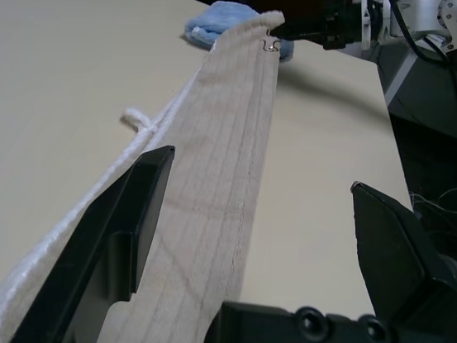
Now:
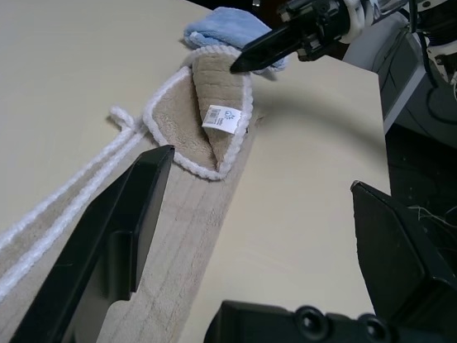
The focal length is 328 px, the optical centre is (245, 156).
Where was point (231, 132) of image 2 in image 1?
moved
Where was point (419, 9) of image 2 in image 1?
moved
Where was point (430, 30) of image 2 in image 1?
moved
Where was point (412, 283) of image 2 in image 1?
on the gripper
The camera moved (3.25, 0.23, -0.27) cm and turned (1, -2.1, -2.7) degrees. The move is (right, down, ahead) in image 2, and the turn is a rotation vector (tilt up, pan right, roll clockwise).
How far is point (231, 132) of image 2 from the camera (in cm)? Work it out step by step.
Same point in image 1: it moved, so can't triangulate
Depth by eye ≈ 30.7 cm
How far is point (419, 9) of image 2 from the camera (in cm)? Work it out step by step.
Same point in image 1: it moved, so can't triangulate
Depth by eye ≈ 32.0 cm
